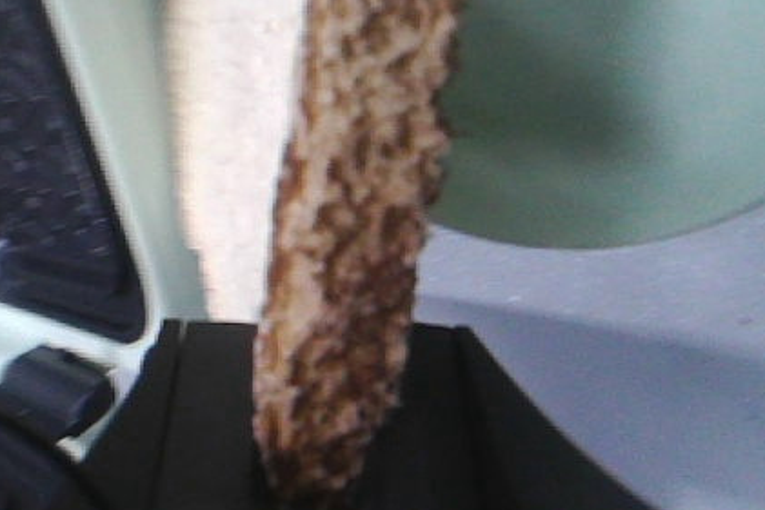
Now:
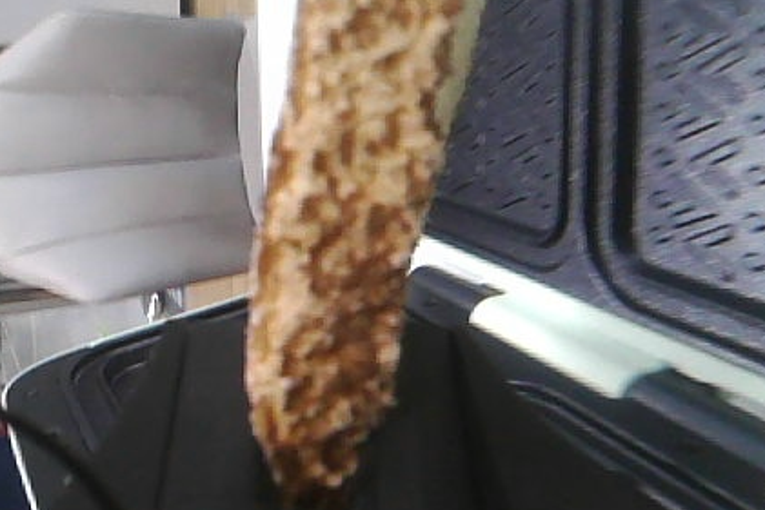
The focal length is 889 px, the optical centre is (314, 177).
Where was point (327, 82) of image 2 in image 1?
moved
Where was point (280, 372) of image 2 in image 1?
moved
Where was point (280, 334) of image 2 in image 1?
moved
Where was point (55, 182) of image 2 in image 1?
out of view
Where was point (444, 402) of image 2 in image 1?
on the gripper
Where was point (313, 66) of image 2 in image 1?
moved
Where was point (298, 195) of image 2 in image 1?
moved
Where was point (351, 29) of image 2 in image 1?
moved
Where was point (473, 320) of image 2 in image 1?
out of view
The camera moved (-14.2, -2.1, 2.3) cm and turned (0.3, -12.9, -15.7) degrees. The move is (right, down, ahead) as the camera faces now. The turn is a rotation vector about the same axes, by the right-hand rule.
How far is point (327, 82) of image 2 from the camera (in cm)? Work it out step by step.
Match in image 1: it moved, so can't triangulate
Depth ≈ 8.0 cm
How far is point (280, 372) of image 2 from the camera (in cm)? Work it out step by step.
Match in image 1: it moved, so can't triangulate
Depth ≈ 8.8 cm
